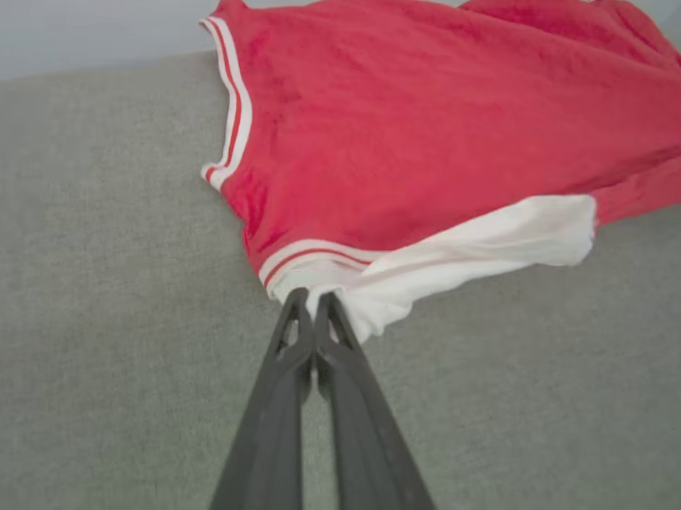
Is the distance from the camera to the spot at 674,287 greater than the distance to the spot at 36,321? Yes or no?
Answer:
yes
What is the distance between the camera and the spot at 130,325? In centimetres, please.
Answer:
18.5 centimeters
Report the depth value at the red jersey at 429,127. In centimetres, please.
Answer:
25.6 centimeters
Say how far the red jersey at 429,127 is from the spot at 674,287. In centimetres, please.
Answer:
20.6 centimeters
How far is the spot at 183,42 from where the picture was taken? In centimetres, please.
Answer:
34.9 centimeters
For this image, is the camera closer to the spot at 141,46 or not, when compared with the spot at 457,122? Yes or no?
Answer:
no
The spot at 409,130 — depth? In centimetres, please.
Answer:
25.1 centimeters
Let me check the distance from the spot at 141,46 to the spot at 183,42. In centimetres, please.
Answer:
4.4 centimeters
